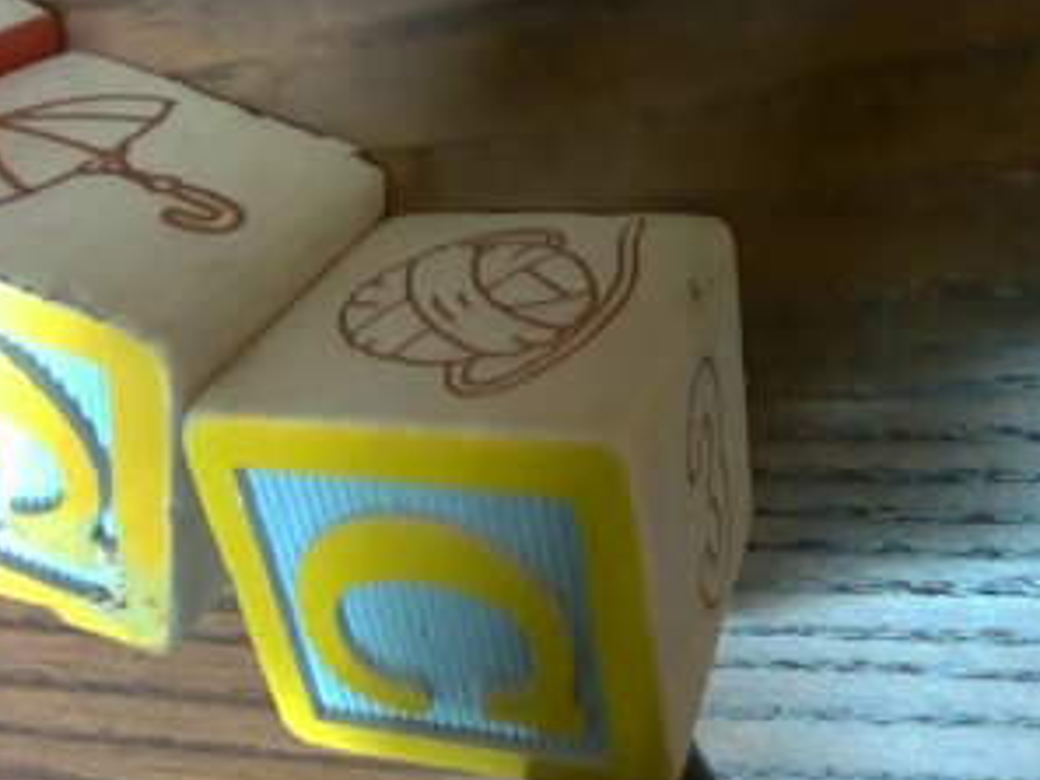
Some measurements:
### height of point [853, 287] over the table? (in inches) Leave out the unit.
0.0

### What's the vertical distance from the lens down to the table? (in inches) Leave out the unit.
3.1

